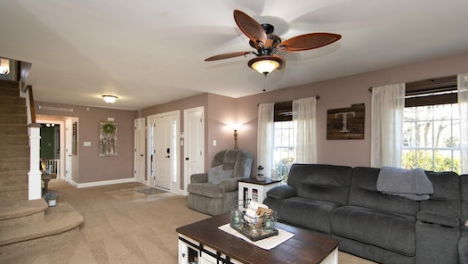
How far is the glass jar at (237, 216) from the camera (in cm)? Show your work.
Endpoints: (237, 205), (237, 227)
Physical size ≈ 21.4 cm
Apparent size = 227 − 205 = 22 px
Focal length ≈ 240 px
Distance = focal length × physical size ÷ apparent size = 240 × 21.4 ÷ 22 = 233.5 cm
